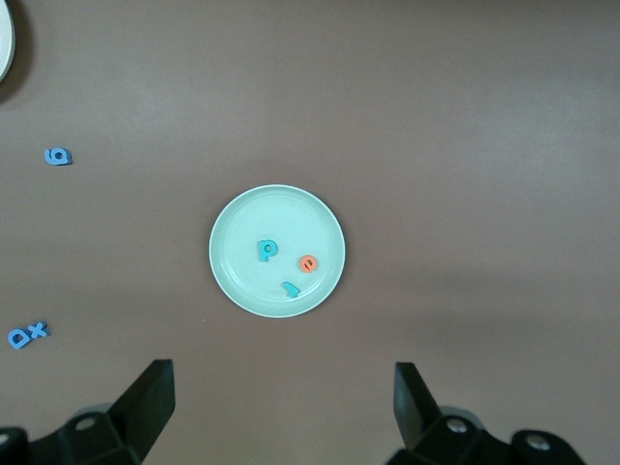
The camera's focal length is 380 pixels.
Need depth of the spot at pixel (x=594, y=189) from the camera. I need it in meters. The spot at pixel (x=594, y=189) sits about 0.551 m away.
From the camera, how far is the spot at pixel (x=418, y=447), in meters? Around 0.096 m.
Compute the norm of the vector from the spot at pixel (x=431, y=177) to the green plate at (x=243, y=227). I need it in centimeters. About 28.8 cm apart.
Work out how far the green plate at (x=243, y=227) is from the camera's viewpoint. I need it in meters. About 0.561 m from the camera.
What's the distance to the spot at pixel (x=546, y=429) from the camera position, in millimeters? Its depth is about 613 mm.
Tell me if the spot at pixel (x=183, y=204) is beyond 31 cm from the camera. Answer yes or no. yes
